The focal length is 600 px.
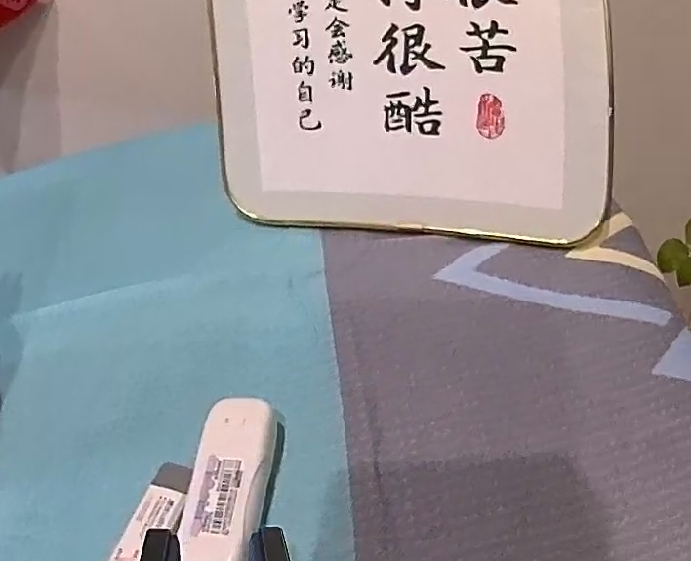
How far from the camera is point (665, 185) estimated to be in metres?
0.708

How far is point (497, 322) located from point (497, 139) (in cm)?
8.6

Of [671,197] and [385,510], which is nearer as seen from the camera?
[385,510]

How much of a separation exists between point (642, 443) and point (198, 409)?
17.2 centimetres

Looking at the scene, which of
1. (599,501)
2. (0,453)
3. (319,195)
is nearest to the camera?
(599,501)

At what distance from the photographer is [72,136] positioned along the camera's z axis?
2.079ft

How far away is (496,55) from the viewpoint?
257mm

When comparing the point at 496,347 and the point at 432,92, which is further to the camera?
the point at 432,92

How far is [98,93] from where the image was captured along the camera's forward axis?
1.982 ft

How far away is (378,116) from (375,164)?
0.92 inches

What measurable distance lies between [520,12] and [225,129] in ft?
0.523

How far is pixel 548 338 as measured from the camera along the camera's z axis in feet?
0.777

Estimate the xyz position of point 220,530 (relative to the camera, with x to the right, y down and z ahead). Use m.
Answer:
(-0.037, 0.077, 0.171)

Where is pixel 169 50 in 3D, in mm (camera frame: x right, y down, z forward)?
(-170, -247, 580)

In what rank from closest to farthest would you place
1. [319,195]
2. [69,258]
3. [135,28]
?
[319,195]
[69,258]
[135,28]

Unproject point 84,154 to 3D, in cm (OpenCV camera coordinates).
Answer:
(-19.6, -10.4, 42.9)

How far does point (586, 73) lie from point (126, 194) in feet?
0.913

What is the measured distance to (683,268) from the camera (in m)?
0.494

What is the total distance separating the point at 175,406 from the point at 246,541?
78 millimetres

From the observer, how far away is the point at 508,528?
178mm

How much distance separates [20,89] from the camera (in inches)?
23.05

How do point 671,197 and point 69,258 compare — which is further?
point 671,197

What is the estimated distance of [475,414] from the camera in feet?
0.700
